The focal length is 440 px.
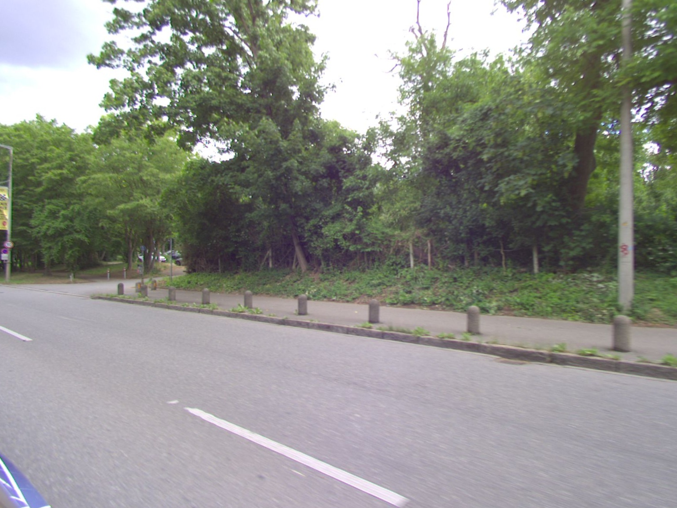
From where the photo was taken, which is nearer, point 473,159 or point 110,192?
point 473,159

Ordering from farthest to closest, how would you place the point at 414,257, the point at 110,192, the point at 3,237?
the point at 3,237, the point at 110,192, the point at 414,257

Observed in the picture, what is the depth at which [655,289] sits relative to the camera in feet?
32.4

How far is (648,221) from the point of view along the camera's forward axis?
33.2 feet

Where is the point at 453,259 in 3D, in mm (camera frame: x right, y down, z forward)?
(3983, 182, 14979)

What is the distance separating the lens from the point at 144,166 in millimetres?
35247

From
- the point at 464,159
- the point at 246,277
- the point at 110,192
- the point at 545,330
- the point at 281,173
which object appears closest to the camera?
the point at 545,330

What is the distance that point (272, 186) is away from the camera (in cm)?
1706

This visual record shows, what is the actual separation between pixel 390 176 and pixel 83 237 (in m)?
30.7

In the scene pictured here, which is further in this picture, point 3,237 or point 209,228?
point 3,237

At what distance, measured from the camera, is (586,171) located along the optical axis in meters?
13.0

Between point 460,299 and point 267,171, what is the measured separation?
29.8 feet

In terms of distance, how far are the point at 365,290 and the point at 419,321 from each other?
16.3ft

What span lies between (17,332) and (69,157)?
33.9m

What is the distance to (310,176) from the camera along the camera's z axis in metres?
18.1

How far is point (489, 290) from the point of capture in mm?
12385

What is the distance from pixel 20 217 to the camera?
129ft

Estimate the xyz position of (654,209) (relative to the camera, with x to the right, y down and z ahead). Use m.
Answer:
(7.67, -1.04, 10.36)

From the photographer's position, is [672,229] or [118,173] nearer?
[672,229]

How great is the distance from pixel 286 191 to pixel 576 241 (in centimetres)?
1161

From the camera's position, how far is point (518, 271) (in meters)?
13.0

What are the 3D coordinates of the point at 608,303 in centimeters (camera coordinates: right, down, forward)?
(622, 110, 987)

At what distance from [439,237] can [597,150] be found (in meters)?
5.57
